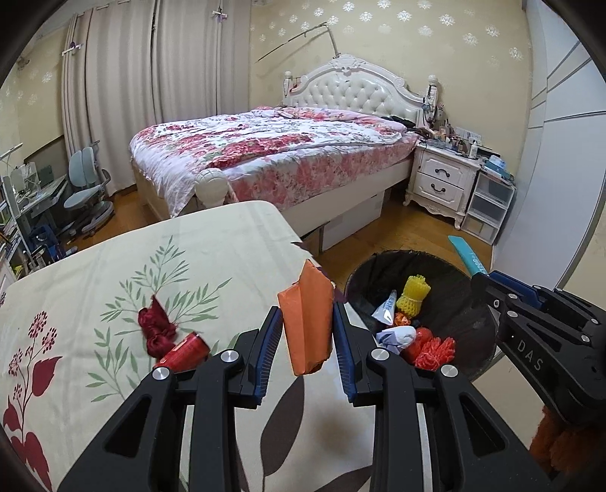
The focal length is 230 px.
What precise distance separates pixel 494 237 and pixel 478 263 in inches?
72.19

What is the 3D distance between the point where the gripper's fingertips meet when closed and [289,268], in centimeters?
15.0

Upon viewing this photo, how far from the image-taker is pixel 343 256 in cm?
129.1

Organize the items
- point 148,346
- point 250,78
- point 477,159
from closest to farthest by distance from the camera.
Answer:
point 148,346 < point 477,159 < point 250,78

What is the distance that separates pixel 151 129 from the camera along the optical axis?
139.4 cm

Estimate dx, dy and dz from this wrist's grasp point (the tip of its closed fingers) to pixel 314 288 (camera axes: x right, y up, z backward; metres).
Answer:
(0.005, 0.018, 0.017)

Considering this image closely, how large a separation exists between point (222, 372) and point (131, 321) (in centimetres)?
21.0

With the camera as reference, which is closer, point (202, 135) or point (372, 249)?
point (202, 135)

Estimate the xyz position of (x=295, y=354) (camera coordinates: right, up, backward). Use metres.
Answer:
(-0.004, -0.049, -0.106)

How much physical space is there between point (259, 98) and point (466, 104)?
2702mm

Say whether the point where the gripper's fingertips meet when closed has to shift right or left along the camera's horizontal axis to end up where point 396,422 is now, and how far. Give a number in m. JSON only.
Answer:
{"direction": "right", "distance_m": 0.024}

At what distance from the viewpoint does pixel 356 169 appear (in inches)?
42.63

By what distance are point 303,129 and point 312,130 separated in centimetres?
4.6

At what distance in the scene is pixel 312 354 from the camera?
0.101 meters

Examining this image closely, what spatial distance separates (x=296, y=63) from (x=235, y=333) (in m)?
3.210

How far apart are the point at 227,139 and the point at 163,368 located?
0.988 metres

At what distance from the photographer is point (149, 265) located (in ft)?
0.876

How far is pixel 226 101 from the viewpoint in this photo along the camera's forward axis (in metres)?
2.482

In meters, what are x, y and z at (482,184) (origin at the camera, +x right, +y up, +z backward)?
(1.335, 0.527, -1.308)

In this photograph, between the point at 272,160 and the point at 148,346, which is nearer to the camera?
the point at 148,346

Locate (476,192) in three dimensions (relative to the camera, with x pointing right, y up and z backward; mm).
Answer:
(1300, 472, -1364)

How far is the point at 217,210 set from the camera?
1.257ft

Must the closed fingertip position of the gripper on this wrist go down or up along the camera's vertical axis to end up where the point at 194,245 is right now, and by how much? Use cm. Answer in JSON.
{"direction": "up", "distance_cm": 4.8}

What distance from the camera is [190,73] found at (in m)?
1.918

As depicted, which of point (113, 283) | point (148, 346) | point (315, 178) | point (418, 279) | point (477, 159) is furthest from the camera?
point (477, 159)

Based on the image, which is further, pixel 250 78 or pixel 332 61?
pixel 250 78

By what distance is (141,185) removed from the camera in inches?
61.53
